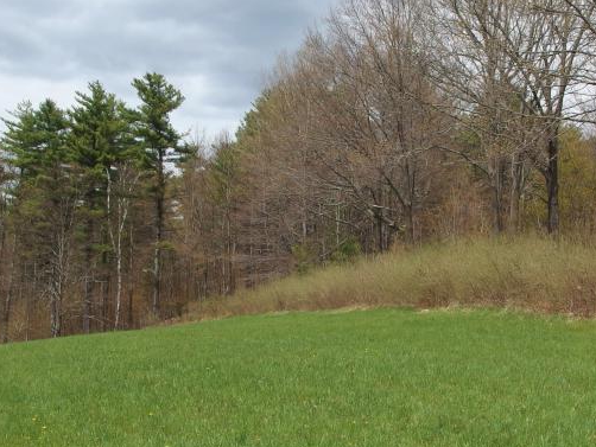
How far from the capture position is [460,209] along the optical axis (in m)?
41.2

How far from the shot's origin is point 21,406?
27.8 feet

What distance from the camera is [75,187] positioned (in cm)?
4441

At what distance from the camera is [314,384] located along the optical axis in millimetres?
9081

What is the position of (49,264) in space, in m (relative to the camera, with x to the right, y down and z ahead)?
(-16.23, 2.85, 45.80)

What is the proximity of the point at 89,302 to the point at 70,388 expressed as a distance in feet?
122

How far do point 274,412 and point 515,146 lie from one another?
18129 mm

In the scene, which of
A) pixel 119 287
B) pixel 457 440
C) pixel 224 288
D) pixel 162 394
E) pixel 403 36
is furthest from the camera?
pixel 224 288

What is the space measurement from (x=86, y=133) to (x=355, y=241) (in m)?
18.8

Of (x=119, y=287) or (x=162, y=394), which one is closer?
(x=162, y=394)

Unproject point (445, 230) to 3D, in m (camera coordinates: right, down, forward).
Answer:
(8.89, 0.45, 39.84)

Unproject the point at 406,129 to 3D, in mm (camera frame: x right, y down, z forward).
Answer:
(5583, -4722, 34448)

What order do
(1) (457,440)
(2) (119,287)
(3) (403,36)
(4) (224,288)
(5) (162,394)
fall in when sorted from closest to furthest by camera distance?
(1) (457,440)
(5) (162,394)
(3) (403,36)
(2) (119,287)
(4) (224,288)

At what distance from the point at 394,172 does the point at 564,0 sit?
1653 centimetres

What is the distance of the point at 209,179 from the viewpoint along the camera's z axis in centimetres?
5243

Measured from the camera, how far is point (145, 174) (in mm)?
45716

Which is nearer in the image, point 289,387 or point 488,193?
point 289,387

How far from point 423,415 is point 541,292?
1492cm

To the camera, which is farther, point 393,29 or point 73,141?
point 73,141

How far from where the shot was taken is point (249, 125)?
5456 cm

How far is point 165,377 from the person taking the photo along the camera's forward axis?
10.4m

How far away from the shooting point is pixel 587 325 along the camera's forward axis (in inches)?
649

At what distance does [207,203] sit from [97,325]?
11879mm
